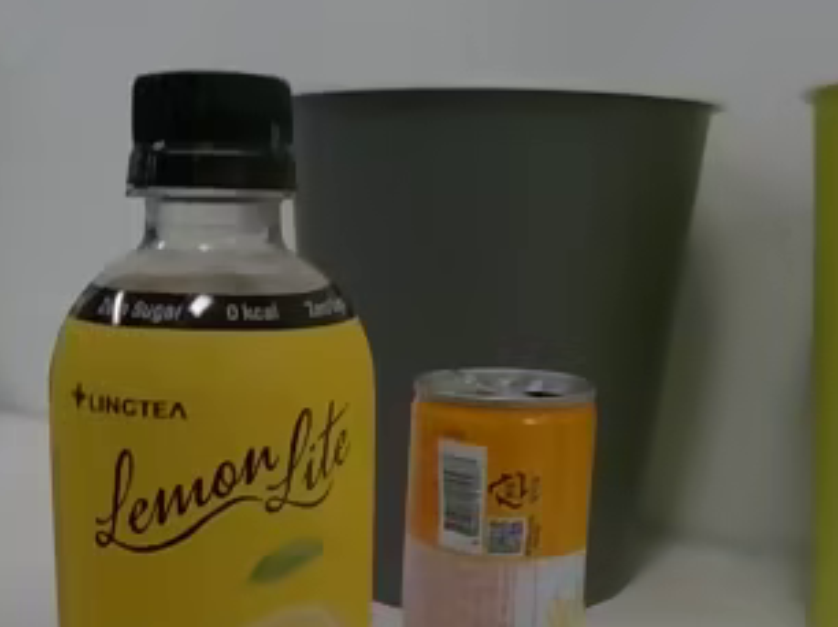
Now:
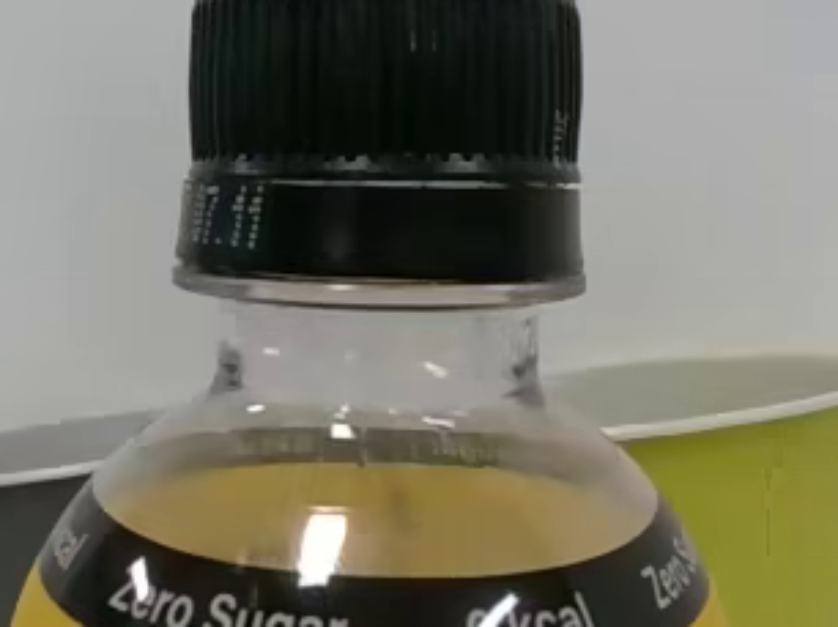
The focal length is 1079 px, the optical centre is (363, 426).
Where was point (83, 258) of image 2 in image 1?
out of view
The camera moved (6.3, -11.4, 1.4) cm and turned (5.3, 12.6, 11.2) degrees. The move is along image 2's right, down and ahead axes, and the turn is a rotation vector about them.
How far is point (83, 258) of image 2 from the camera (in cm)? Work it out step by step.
Match in image 1: out of view, so can't triangulate
Depth: about 57.2 cm
